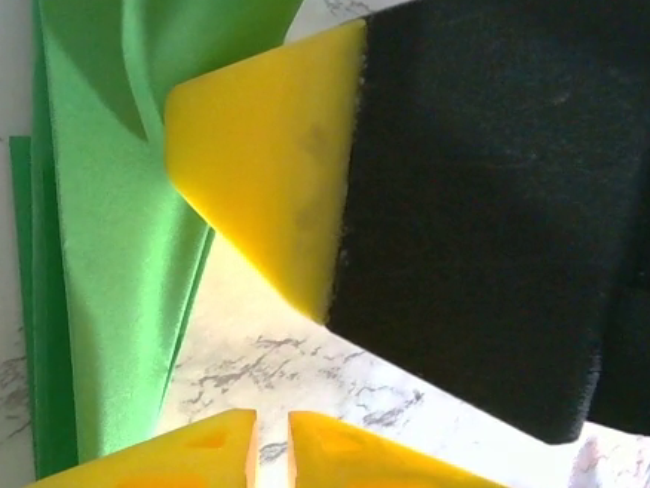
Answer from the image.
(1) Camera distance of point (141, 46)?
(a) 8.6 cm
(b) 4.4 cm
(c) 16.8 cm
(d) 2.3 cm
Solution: (a)
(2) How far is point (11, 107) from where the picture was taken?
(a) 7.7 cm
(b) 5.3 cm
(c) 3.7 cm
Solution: (a)
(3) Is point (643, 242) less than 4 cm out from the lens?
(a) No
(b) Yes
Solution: (a)
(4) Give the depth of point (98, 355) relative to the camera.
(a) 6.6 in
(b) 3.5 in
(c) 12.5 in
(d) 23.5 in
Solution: (b)
